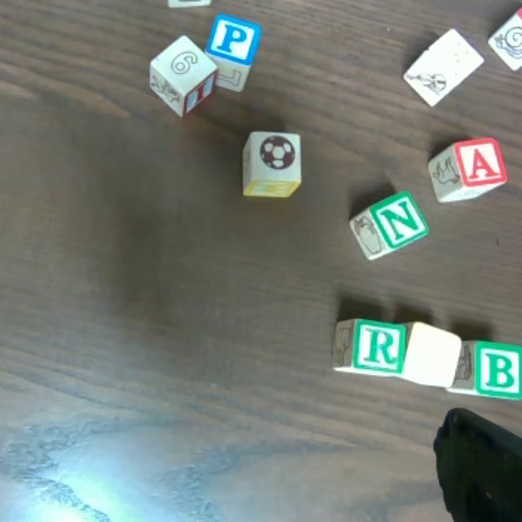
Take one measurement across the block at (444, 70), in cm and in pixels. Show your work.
Physical size: about 3.0 cm
Edges: (426, 50), (457, 84)
Apparent size = sqrt((457 - 426)^2 + (84 - 50)^2) = 46 px
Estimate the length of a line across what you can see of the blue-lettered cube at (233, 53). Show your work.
Physical size: about 2.8 cm
Edges: (208, 46), (252, 59)
Apparent size = sqrt((252 - 208)^2 + (59 - 46)^2) = 46 px
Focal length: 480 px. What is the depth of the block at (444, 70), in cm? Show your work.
Depth = focal length * physical size / apparent size = 480 * 3.0 / 46 = 31.3 cm
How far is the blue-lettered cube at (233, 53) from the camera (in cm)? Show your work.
Depth = focal length * physical size / apparent size = 480 * 2.8 / 46 = 29.2 cm
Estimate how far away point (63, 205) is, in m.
0.30
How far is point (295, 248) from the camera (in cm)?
30.6
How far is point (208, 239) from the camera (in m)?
0.30
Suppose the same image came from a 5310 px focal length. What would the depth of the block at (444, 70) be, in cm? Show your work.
Depth = focal length * physical size / apparent size = 5310 * 3.0 / 46 = 346.3 cm
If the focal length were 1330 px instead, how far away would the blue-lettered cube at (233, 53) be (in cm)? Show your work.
Depth = focal length * physical size / apparent size = 1330 * 2.8 / 46 = 81.0 cm
